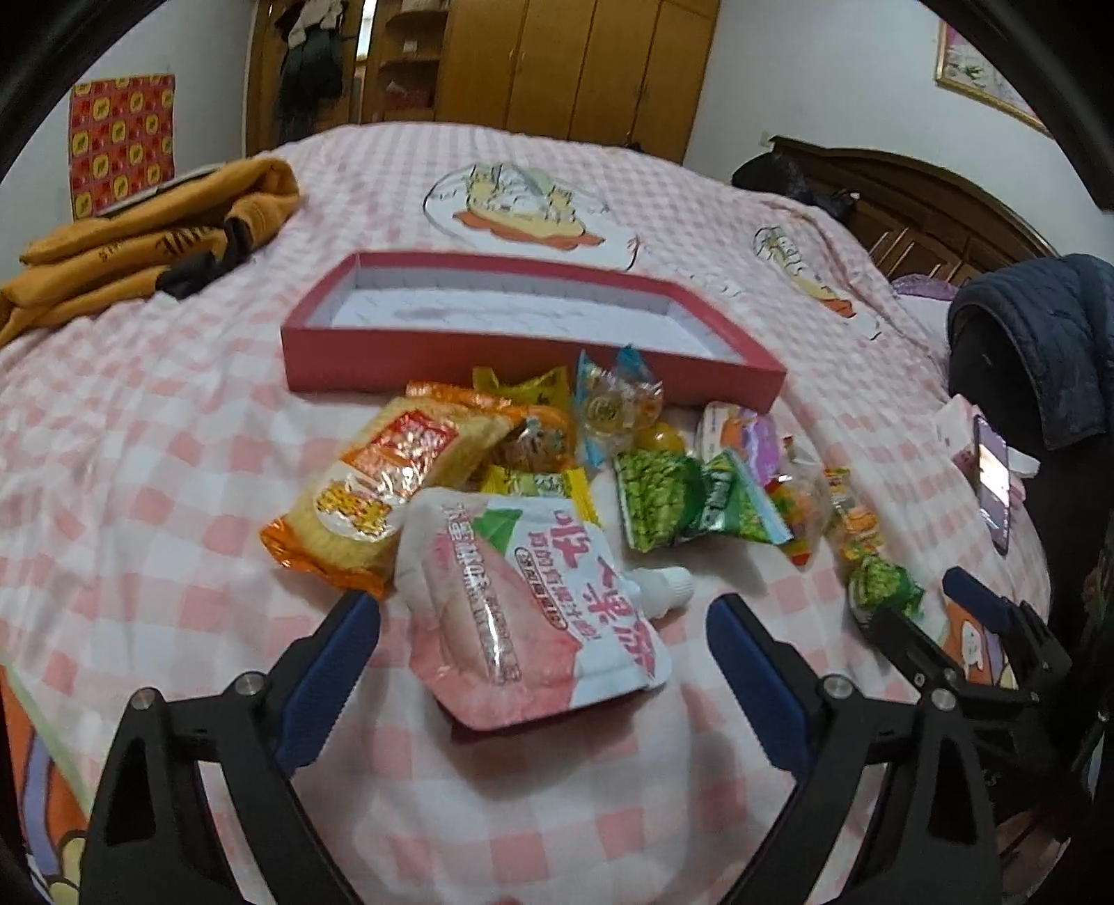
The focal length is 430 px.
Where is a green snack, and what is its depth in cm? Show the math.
Pixel: (659, 485)
Endpoints: (620, 504), (705, 492)
Span in the image = √((705 − 620)² + (504 − 492)²) = 86 px
Physical span ≈ 3.5 cm
Distance from the camera = focal length × physical span / span in the image = 430 × 3.5 / 86 = 17.5 cm
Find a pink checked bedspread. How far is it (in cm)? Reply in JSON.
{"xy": [605, 818], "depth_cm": 9.8}
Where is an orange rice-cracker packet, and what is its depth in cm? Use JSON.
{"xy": [342, 526], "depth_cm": 11.8}
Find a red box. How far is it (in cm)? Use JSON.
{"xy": [373, 359], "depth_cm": 17.8}
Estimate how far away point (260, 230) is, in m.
0.338
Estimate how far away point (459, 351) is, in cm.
18.3
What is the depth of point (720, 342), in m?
0.295
